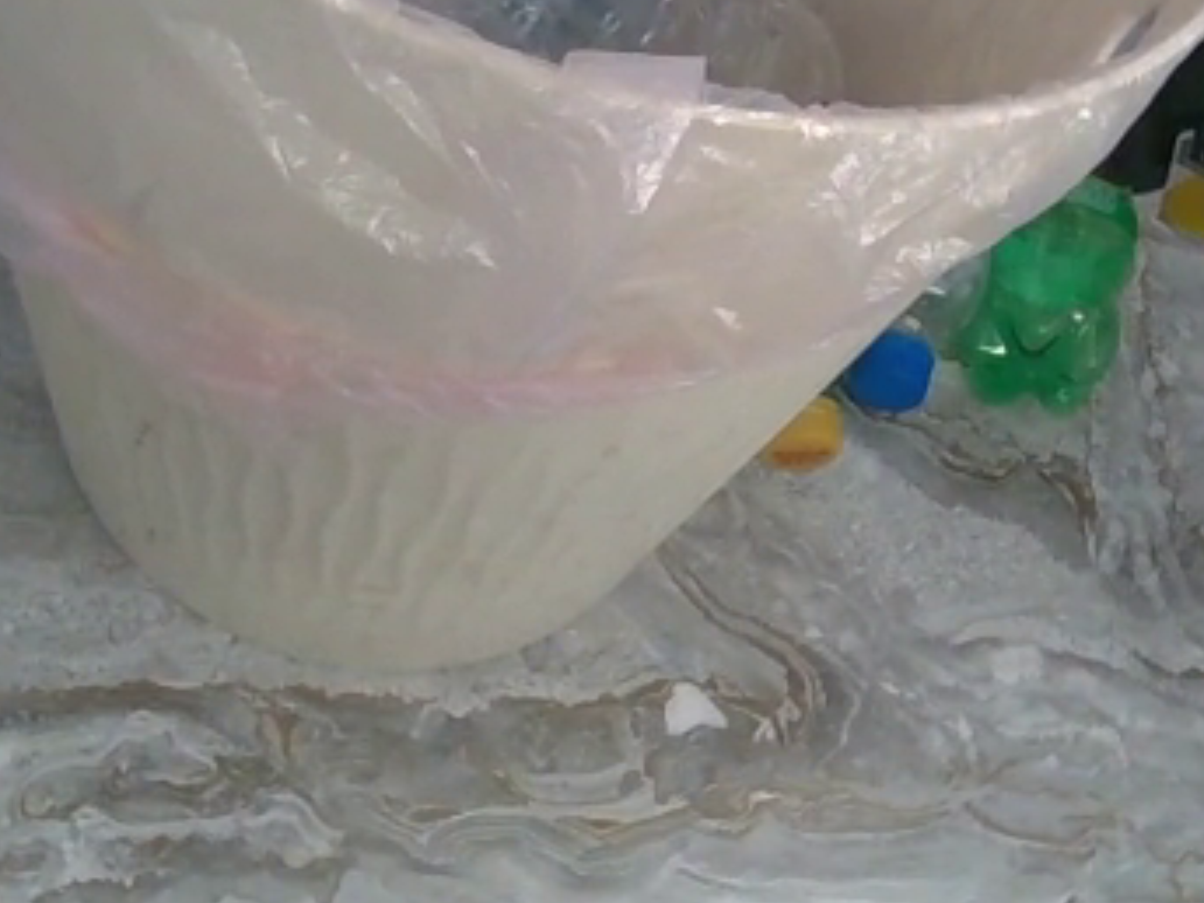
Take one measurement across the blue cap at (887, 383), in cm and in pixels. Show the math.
Real size ≈ 3.4 cm
Opposite edges: (864, 407), (928, 343)
Size in the image = √((928 - 864)² + (407 - 343)²) = 91 px
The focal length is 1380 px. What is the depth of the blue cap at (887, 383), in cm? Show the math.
Depth = focal length × real size / size in the image = 1380 × 3.4 / 91 = 51.6 cm
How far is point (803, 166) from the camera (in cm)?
18.6
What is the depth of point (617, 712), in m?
0.46
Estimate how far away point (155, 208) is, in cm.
19.6
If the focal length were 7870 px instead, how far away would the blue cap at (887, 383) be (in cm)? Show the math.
Depth = focal length × real size / size in the image = 7870 × 3.4 / 91 = 294.0 cm
